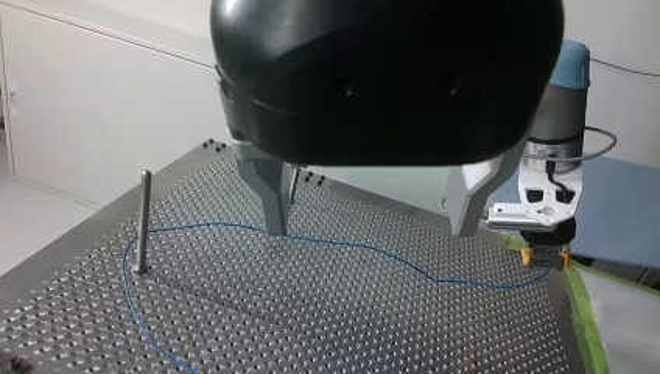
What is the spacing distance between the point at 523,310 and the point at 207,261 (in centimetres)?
53.3

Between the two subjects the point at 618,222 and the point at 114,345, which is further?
the point at 618,222

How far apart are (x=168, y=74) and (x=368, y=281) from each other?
111.7cm

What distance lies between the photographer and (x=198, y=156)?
3.302ft

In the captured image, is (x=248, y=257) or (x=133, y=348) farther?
(x=248, y=257)

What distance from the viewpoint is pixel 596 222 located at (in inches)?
43.93

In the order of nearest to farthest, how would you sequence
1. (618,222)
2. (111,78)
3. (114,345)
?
(114,345)
(618,222)
(111,78)

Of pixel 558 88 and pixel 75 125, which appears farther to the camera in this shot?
pixel 75 125

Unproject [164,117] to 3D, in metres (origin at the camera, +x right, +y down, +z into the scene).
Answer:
(-0.586, -0.288, 1.624)

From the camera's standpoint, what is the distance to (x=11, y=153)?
185.5 cm

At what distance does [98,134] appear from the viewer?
1.722 metres

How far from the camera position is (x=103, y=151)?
1751mm

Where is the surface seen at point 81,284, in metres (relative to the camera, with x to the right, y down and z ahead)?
(-0.329, 0.107, 0.616)

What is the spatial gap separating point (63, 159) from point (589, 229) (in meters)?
1.787

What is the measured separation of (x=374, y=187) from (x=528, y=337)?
0.861 metres

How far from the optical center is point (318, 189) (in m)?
1.013

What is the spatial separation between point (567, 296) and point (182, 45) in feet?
4.449

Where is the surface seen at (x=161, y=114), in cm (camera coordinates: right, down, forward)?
(-59.6, -29.8, 162.1)

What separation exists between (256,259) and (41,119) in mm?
1442

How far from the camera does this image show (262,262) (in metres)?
0.749

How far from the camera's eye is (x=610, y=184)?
50.03 inches

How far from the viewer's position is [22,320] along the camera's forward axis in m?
0.545

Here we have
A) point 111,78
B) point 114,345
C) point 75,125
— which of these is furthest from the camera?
point 75,125
